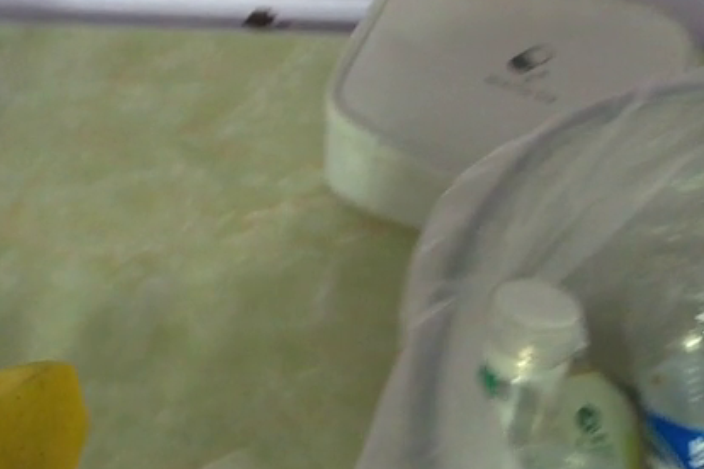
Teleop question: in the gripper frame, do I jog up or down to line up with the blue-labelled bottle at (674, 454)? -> Down
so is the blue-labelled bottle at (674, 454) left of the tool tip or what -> No
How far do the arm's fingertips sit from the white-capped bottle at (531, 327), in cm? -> 20.6 centimetres
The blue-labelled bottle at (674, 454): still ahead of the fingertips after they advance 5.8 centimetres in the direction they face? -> Yes
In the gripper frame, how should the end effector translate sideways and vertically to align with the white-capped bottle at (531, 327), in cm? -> 5.1 centimetres right and 13.6 centimetres down
